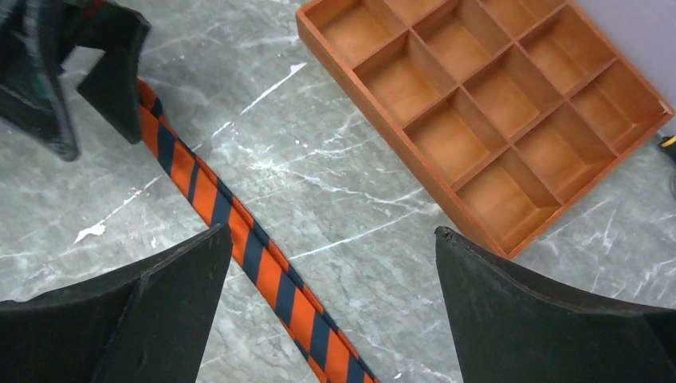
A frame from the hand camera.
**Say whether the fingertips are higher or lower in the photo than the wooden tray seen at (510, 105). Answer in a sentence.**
In the photo, the fingertips appear lower than the wooden tray seen at (510, 105).

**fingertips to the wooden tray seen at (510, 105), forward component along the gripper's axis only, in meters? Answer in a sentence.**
For the fingertips to be even with the wooden tray seen at (510, 105), the arm must advance 0.263 meters.

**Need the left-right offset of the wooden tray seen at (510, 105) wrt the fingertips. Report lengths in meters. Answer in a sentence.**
The side-to-side move that centers the gripper on the wooden tray seen at (510, 105) is 0.205 meters to the right.

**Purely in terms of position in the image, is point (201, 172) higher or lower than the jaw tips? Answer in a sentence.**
Point (201, 172) is higher in the image.

